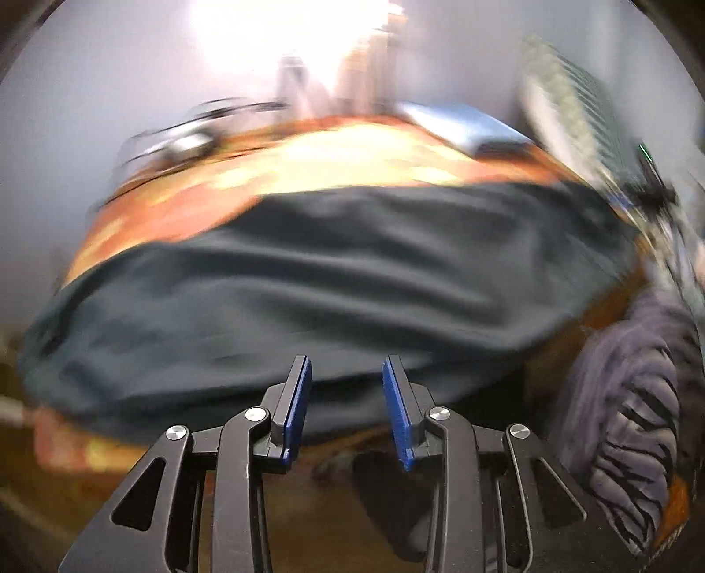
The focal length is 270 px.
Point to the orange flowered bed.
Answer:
(335, 154)

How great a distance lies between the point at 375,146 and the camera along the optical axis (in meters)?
0.432

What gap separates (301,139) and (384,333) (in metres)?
0.443

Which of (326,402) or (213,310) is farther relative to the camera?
(213,310)

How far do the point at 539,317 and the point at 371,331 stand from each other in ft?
0.528

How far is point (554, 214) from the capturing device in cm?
29.7

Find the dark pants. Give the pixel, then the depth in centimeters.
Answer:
(335,282), 22.2 centimeters

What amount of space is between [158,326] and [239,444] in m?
0.195

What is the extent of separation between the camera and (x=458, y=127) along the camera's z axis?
1.566 feet

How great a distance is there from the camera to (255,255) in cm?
23.3

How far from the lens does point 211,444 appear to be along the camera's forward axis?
0.207 feet

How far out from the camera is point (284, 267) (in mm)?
230

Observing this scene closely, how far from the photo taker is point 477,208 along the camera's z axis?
277 millimetres

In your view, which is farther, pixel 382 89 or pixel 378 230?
pixel 382 89

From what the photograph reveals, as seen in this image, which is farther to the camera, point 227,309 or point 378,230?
point 378,230

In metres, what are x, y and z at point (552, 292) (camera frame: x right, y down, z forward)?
(0.208, 0.000, 0.220)

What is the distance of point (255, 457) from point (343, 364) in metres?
0.122

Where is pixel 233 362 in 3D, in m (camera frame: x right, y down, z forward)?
(-0.082, 0.050, 0.176)

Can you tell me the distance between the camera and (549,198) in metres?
0.317
